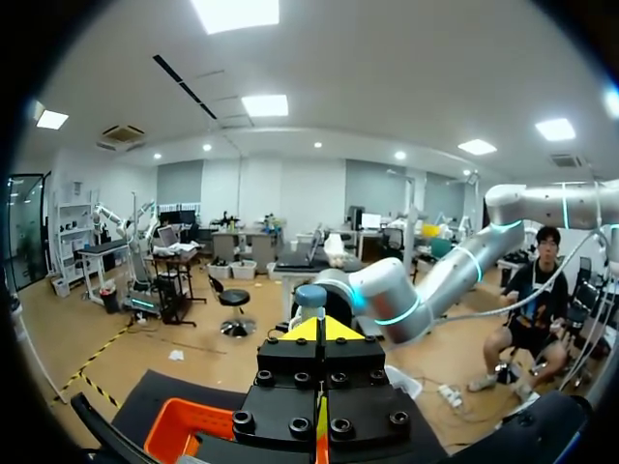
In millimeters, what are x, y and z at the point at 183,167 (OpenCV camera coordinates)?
(-3696, -2019, 4433)

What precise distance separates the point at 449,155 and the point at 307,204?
3486mm

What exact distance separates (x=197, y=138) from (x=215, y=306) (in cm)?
296.5

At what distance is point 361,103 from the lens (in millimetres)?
2236

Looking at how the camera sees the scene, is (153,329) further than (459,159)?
No

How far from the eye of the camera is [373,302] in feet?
1.14

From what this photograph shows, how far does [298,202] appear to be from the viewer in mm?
4814

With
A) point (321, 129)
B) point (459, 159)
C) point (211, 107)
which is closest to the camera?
point (211, 107)

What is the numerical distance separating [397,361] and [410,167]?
5.14m

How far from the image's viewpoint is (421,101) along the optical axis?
1.88m

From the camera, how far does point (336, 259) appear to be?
157.2 centimetres

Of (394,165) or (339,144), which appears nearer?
(339,144)

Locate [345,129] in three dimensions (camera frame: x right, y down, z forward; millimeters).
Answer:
(459, -1956, 3162)

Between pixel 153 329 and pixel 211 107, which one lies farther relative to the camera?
pixel 211 107

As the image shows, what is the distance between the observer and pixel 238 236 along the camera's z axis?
3606 mm

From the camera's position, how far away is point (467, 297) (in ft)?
8.63

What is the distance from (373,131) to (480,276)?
138.73 inches

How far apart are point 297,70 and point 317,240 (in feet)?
5.74

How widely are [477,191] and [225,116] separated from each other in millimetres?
4897

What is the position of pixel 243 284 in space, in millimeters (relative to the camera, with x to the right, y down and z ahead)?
(-1176, 664, 2988)

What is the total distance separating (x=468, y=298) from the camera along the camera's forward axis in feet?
8.48

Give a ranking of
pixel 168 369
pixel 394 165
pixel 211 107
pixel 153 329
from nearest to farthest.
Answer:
pixel 168 369, pixel 153 329, pixel 211 107, pixel 394 165

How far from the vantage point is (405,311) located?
13.07 inches
